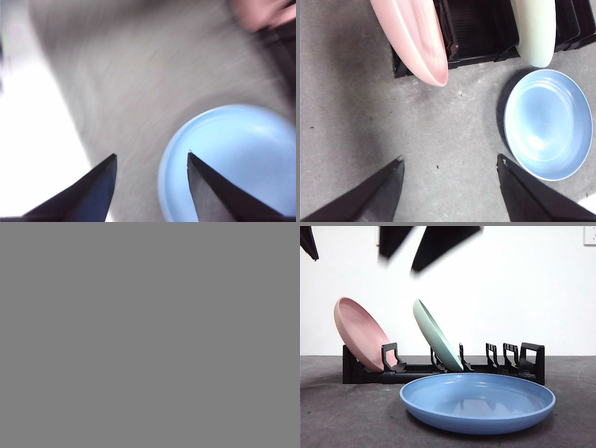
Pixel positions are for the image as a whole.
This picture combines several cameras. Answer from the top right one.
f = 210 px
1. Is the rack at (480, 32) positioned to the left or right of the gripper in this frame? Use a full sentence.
The rack at (480, 32) lies to the gripper's right.
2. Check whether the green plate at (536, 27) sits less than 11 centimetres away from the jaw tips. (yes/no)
No.
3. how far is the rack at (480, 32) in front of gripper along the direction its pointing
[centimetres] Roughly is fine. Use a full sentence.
Counting only the direction the gripper points, the rack at (480, 32) is ahead of the jaw tips by 29 centimetres.
